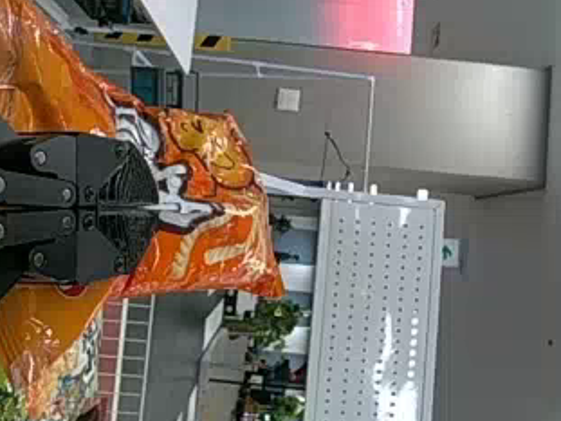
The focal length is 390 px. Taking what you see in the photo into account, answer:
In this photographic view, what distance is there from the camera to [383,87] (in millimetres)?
2231

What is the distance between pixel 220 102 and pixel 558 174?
6.281ft

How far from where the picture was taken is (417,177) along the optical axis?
2.398 meters

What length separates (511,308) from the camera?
93.78 inches

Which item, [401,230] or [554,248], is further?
[554,248]

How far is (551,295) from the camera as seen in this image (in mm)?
2041

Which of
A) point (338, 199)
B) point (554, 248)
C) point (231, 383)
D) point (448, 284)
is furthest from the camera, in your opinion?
point (231, 383)

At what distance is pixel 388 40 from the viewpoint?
229.4 centimetres

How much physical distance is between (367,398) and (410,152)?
1.838 metres

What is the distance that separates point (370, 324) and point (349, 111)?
181.0 centimetres

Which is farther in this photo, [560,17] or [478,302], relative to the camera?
[478,302]

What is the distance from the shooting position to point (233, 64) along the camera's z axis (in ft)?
7.378

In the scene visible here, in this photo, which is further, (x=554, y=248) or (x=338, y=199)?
(x=554, y=248)

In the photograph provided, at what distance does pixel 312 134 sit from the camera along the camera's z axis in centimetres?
222.6

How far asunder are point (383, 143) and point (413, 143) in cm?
17.5

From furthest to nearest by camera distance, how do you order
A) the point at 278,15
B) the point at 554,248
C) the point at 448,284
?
1. the point at 448,284
2. the point at 278,15
3. the point at 554,248

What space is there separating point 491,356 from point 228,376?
523.4cm

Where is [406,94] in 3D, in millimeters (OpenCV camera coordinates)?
(728, -666, 2224)

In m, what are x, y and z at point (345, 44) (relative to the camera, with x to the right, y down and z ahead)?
(0.384, -0.981, 2.286)

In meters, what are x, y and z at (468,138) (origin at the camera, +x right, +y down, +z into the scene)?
(1.073, -0.413, 2.200)

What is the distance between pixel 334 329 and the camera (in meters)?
0.592

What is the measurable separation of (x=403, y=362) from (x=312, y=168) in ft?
5.685

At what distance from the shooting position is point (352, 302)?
23.38 inches
